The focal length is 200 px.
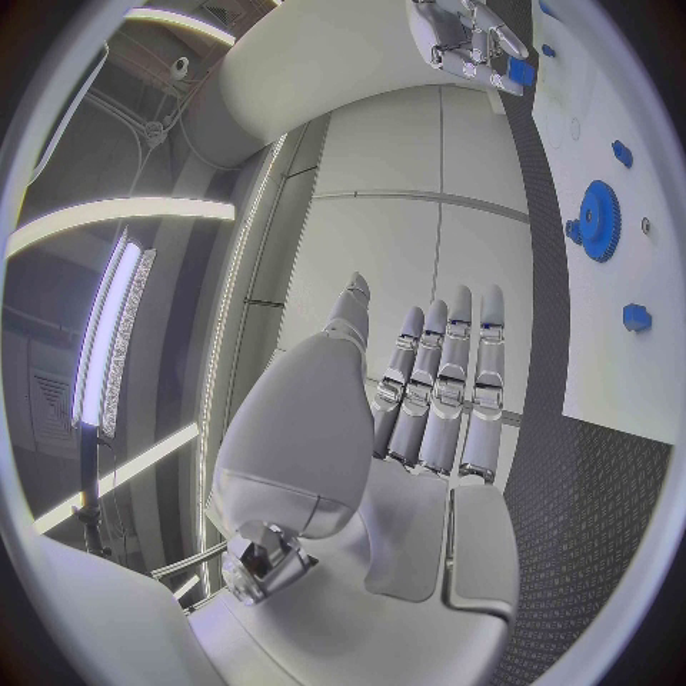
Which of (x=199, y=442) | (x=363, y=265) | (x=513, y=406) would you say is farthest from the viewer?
(x=199, y=442)

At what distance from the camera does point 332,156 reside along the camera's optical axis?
1.177m

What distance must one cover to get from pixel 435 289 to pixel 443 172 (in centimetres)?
57.1

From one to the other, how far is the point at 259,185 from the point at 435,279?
169.2 cm

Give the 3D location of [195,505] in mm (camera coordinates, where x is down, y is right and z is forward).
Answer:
(1253, -1475, 1318)

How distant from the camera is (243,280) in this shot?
176.3cm

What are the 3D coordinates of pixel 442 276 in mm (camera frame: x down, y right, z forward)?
(-260, 453, 825)

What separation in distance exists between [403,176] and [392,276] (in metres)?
0.517

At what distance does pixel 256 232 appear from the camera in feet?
5.884

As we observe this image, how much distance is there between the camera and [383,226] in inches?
38.14

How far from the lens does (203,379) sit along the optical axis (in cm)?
137.7

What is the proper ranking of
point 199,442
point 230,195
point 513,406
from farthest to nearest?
point 230,195 > point 199,442 > point 513,406

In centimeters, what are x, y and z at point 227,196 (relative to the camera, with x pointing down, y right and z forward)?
(-127.8, -125.6, 162.4)

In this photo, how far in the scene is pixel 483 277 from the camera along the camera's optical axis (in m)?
0.739

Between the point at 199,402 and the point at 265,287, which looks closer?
the point at 199,402

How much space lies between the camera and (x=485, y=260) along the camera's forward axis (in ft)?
2.415

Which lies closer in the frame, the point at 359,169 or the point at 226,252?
the point at 359,169

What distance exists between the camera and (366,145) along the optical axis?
106.0 centimetres

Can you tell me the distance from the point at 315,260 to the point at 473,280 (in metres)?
0.880

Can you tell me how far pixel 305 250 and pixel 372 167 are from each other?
61.2 centimetres

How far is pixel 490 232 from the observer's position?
723 millimetres

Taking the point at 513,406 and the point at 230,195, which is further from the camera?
the point at 230,195

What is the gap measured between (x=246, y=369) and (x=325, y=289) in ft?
3.953
